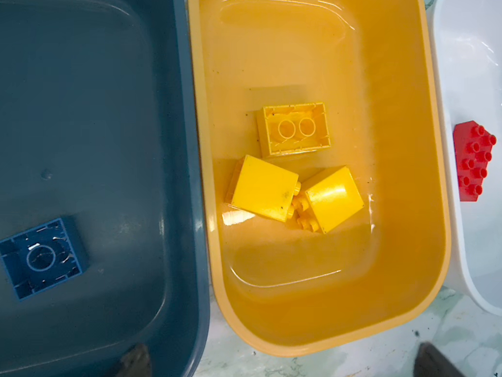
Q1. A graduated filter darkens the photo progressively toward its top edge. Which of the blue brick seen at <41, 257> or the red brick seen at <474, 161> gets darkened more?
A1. the red brick

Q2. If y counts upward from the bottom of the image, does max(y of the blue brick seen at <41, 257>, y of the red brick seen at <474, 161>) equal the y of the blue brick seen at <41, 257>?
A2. no

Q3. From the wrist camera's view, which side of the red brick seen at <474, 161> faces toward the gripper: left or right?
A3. left

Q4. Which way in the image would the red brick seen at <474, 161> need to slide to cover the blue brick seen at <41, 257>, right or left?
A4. left

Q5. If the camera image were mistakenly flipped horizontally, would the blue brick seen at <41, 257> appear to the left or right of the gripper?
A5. right

